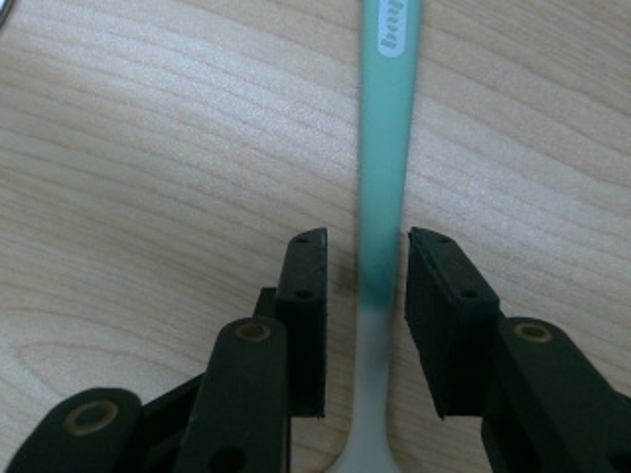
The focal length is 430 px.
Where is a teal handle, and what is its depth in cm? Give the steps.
Pixel: (377, 223)
Edge pixels: (359, 152), (406, 155)
Span in pixels = sqrt((406 - 359)**2 + (155 - 152)**2) = 47 px
True span ~ 1.2 cm
Distance from the camera = focal length * true span / span in pixels = 430 * 1.2 / 47 = 11.0 cm
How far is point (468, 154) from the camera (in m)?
0.12
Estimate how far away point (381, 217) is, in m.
0.11
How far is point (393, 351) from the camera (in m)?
0.12
